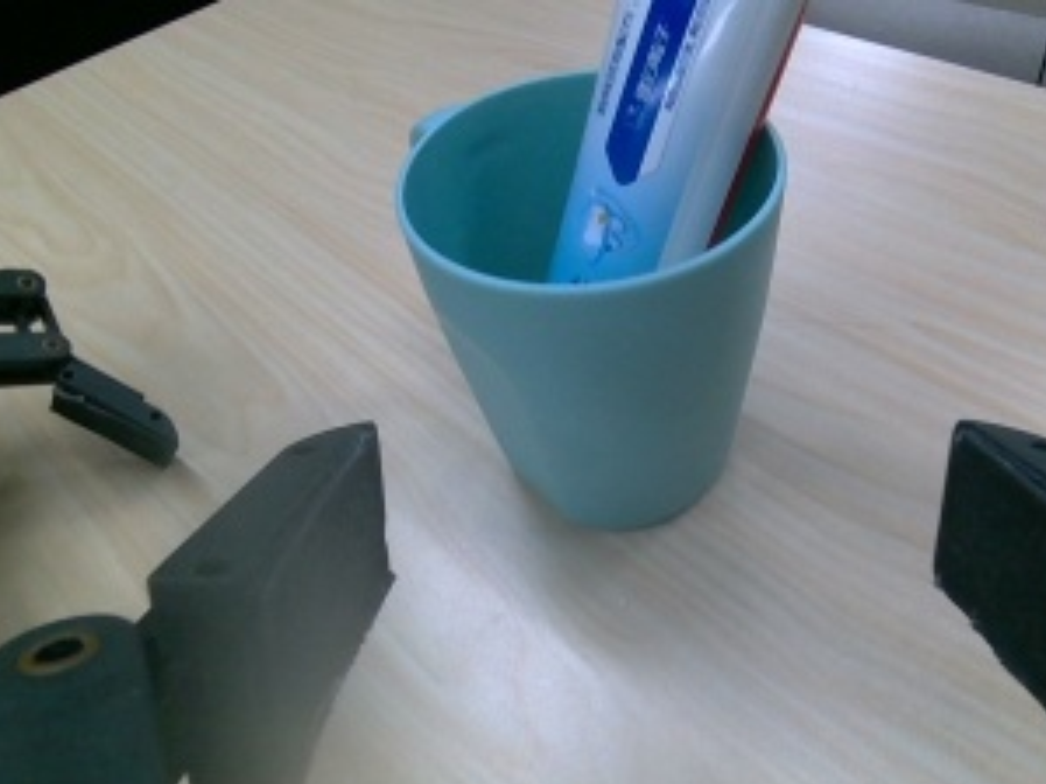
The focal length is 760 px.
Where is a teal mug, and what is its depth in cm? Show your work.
Position in the image: (606, 365)
Edges: (413, 256), (755, 341)
Apparent size = sqrt((755 - 413)^2 + (341 - 256)^2) = 352 px
Real size: about 8.1 cm
Distance from the camera = focal length * real size / apparent size = 760 * 8.1 / 352 = 17.5 cm
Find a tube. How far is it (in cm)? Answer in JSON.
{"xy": [694, 50], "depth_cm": 15.4}
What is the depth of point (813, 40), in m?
0.403
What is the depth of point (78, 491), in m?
0.255
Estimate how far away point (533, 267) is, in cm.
23.2
